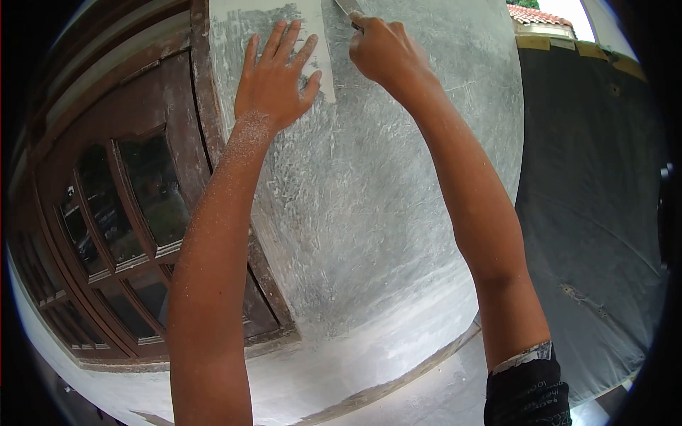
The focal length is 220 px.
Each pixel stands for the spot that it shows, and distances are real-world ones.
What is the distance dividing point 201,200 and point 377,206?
1.011 feet

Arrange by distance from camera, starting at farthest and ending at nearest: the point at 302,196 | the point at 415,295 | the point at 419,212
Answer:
1. the point at 415,295
2. the point at 419,212
3. the point at 302,196

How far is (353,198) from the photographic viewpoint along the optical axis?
379 mm

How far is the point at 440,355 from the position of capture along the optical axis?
113.3 centimetres

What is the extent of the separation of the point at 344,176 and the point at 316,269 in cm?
18.3

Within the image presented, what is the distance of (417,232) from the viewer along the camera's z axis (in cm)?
48.2

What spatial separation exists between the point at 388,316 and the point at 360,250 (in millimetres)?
283

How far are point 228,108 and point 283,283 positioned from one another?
31.4 cm

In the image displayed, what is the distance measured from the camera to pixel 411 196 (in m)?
0.430

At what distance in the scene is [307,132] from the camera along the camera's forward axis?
0.299m

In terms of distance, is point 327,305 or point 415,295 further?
point 415,295

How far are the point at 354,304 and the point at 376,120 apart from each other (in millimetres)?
400

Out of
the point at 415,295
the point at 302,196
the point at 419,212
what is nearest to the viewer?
the point at 302,196

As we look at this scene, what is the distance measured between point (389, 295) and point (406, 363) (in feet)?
2.189

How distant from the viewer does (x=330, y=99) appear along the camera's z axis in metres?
0.292

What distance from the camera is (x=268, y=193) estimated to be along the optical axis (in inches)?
12.35

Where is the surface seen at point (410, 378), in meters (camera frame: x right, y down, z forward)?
(0.476, 1.097, 1.136)

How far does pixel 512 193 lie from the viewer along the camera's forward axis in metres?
0.635

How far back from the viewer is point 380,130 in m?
0.347

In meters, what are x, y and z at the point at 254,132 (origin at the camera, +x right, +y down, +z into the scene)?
(-0.096, -0.096, 0.217)

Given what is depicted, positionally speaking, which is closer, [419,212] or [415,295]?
[419,212]

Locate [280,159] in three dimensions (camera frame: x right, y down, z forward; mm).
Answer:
(-87, -85, 301)

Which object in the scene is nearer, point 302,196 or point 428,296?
point 302,196
